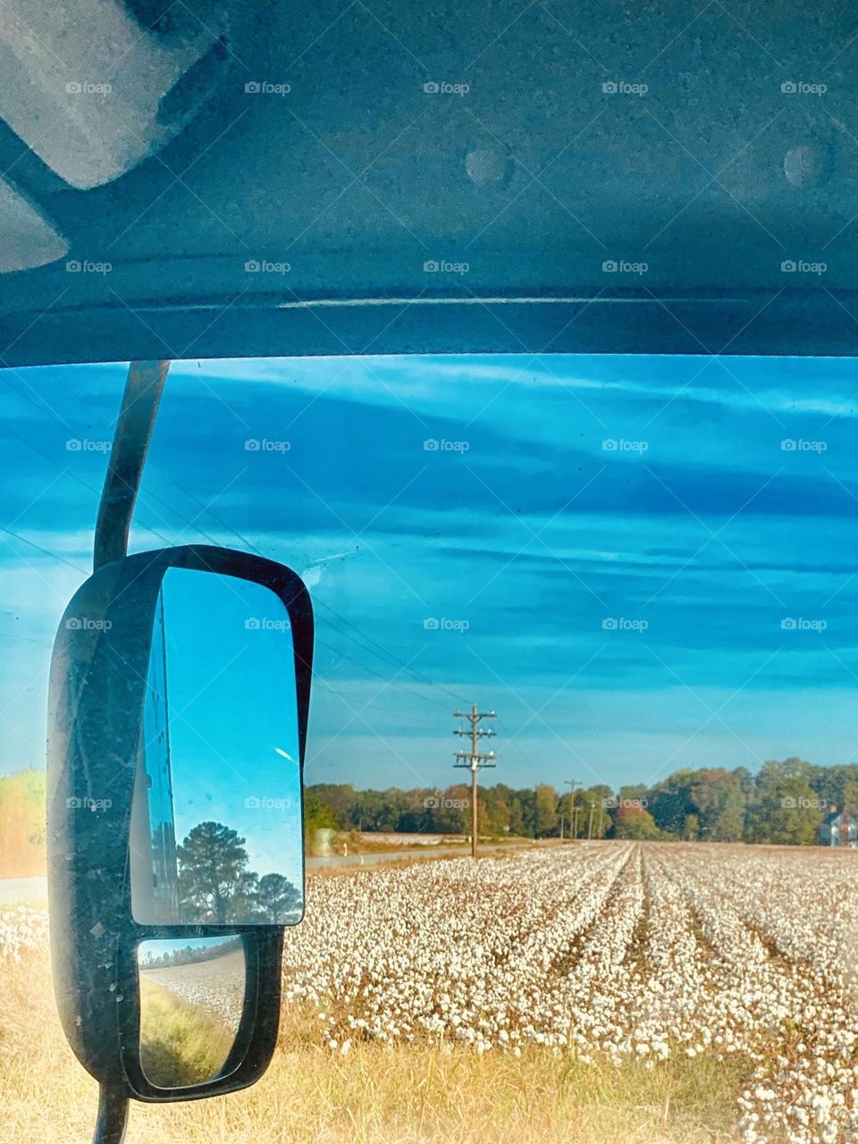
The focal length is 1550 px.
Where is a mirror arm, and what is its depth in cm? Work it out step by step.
Pixel: (127, 460)
Edges: (97, 570), (150, 362)
Size in the image = √((150 - 97)² + (570 - 362)²) = 215 px
Physical size ≈ 20.4 cm
Distance from the camera = focal length · physical size / size in the image = 1550 · 20.4 / 215 = 147.1 cm
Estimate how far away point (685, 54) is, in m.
1.114
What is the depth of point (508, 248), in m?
1.254
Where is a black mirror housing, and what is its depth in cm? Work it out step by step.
Pixel: (106, 820)
Edges: (134, 1095), (138, 555)
Size in the image = √((138 - 134)² + (1095 - 555)²) = 540 px
Physical size ≈ 46.3 cm
Distance from the camera = focal length · physical size / size in the image = 1550 · 46.3 / 540 = 132.9 cm
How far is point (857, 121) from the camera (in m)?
1.140
